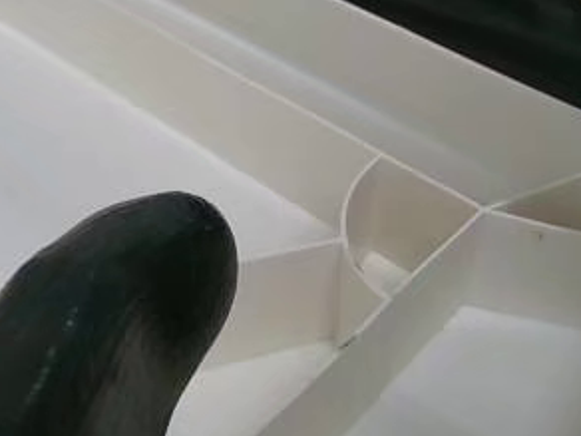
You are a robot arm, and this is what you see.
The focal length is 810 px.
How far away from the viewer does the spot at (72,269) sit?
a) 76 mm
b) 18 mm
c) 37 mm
a) 76 mm
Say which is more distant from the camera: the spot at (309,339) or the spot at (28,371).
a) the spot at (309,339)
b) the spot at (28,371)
a) the spot at (309,339)
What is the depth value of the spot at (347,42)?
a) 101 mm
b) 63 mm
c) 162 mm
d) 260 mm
d) 260 mm
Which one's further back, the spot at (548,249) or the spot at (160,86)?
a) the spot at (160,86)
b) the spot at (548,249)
a) the spot at (160,86)
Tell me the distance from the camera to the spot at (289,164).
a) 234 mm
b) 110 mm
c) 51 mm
a) 234 mm
